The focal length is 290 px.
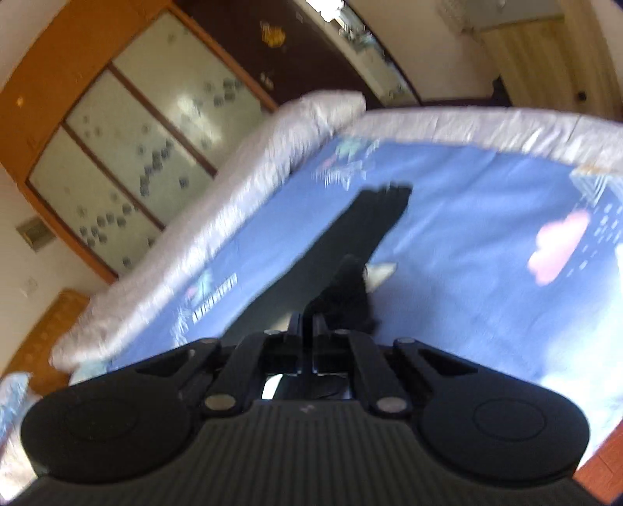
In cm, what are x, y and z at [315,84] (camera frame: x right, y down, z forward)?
(8.8, -144.1, 223.6)

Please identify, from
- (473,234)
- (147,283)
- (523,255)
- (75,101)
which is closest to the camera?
(523,255)

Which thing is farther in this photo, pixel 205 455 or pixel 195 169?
pixel 195 169

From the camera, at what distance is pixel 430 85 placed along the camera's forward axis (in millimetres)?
1681

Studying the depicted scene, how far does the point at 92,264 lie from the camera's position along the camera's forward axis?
2044 mm

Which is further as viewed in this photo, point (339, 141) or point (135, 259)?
point (135, 259)

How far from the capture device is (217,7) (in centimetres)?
170.4

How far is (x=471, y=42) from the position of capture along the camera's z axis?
103.6cm

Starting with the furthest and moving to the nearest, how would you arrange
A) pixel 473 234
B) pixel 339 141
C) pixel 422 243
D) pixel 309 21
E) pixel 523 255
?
pixel 309 21 → pixel 339 141 → pixel 422 243 → pixel 473 234 → pixel 523 255

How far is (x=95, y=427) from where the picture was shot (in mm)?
39

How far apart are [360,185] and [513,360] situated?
18.36 inches

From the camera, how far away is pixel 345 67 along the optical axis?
2.28 m

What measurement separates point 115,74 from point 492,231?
254.2 centimetres

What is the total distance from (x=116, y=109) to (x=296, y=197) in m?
1.98

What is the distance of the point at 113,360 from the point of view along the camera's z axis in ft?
3.52

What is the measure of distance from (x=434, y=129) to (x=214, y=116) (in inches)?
75.09

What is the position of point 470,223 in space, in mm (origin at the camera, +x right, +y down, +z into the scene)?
(205, -33, 320)

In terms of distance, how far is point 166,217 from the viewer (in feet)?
7.24

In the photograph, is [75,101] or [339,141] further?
[75,101]

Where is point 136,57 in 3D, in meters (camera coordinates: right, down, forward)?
(-1.309, -1.494, 1.602)

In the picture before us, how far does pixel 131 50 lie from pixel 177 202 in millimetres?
1359

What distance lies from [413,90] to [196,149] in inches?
69.65

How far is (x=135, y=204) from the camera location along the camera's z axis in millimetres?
2085
